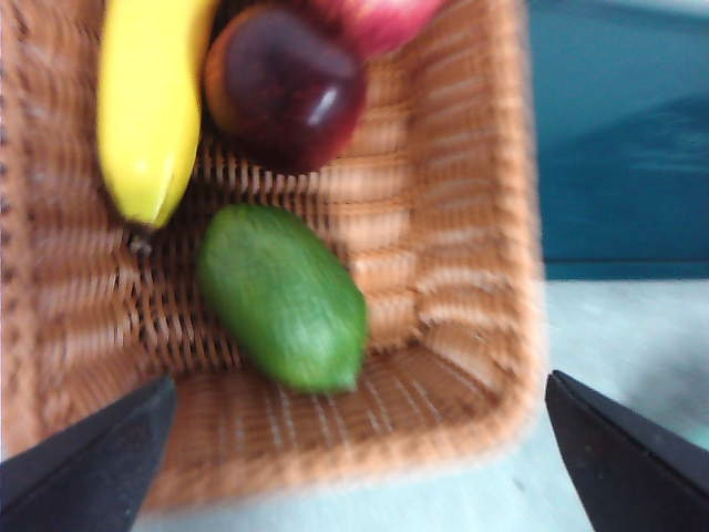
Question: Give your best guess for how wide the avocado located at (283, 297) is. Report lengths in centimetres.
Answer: 5.3 centimetres

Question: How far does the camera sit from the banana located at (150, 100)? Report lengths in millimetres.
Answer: 192 millimetres

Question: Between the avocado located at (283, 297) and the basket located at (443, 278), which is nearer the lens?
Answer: the avocado

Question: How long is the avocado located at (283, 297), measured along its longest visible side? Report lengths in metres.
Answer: 0.089 metres

